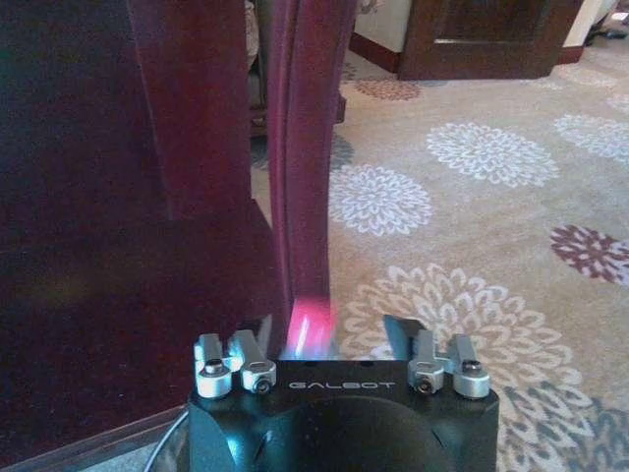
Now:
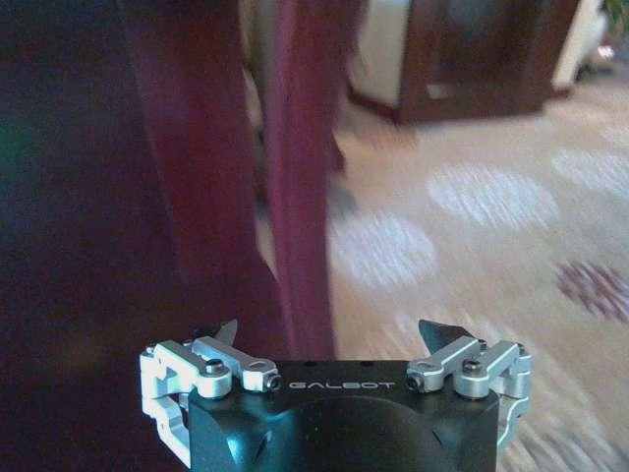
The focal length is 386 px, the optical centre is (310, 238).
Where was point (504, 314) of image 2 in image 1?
[497, 271]
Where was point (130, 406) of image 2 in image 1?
[115, 348]
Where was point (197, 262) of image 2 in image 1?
[186, 202]
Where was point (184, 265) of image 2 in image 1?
[172, 204]
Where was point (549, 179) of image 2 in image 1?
[551, 141]
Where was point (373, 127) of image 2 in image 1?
[374, 76]
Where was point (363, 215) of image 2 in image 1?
[358, 164]
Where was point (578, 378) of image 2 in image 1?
[564, 335]
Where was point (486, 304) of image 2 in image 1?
[480, 261]
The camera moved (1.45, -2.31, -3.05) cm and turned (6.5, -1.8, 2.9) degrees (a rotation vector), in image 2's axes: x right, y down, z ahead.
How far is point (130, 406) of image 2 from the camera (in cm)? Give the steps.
Same point in image 1: (115, 348)
Lens distortion: small
With the camera's turn undone = (115, 348) rotated by (-6.5, 1.8, -2.9) degrees = (129, 405)
Parallax in x = 129 - 130 = -1 px, too small to triangulate
Depth ≈ 62.5 cm
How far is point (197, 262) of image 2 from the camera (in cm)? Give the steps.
Same point in image 1: (186, 202)
Lens distortion: small
With the camera's turn undone = (186, 202) rotated by (-6.5, 1.8, -2.9) degrees = (199, 252)
Parallax in y = 252 - 262 = -10 px
Pixels from centre = 252 - 238 = 14 px
Depth = (focal length * move down - pixels from centre * move ahead) / parallax = (386 * (-2.31) - 14 * (-3.05)) / (-10) = (-891.66 - (-42.7)) / (-10) = -848.96 / (-10) = 84.9 cm
